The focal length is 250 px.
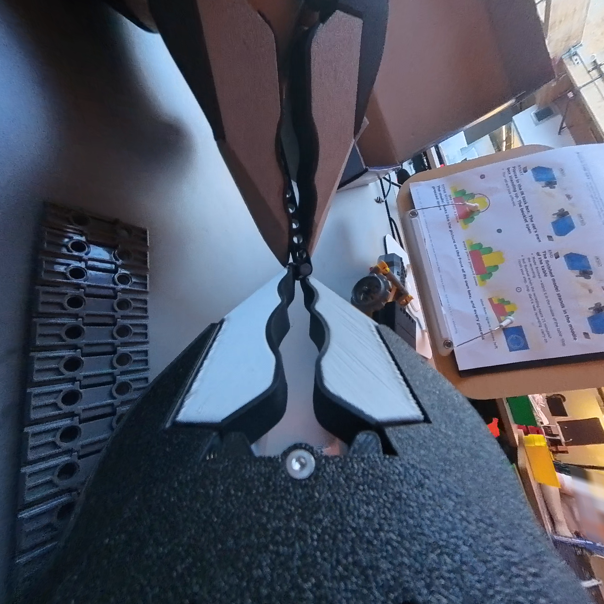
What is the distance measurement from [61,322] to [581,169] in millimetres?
579

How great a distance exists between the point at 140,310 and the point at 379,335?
109mm

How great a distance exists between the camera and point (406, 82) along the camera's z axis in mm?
444

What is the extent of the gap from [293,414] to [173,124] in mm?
217

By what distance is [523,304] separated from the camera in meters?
0.338

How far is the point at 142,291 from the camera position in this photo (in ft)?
0.400

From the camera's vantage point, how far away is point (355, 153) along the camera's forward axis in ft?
0.974

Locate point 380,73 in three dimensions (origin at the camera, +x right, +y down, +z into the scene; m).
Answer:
(0.138, -0.400, 0.445)

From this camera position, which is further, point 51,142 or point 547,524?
point 547,524

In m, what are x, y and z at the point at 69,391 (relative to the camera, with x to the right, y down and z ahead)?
(-0.087, 0.034, 0.095)

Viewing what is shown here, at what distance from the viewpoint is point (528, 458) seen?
1.454 metres

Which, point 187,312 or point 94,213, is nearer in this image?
point 94,213

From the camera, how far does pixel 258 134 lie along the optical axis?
10.2cm

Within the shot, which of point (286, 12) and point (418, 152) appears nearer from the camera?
point (286, 12)

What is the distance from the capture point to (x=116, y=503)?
4.9 cm

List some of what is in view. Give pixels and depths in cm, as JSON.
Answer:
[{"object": "instruction board", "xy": [506, 261], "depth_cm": 35.1}, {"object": "cardboard box", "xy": [441, 81], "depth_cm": 44.0}, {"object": "beam", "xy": [295, 225], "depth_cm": 12.9}, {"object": "small black pin", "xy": [303, 269], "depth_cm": 13.1}]

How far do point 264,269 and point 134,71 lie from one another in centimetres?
14.4

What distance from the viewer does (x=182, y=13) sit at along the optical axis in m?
0.081
